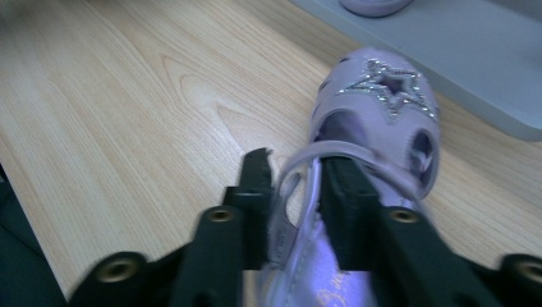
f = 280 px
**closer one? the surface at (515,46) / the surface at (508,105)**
surface at (508,105)

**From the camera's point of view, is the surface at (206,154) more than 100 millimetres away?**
Yes

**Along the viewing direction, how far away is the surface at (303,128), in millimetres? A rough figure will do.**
181

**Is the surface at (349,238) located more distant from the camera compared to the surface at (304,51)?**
No

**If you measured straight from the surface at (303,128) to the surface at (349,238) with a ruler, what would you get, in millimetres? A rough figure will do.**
114

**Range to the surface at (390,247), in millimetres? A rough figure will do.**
61

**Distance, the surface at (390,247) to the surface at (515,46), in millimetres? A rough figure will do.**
226

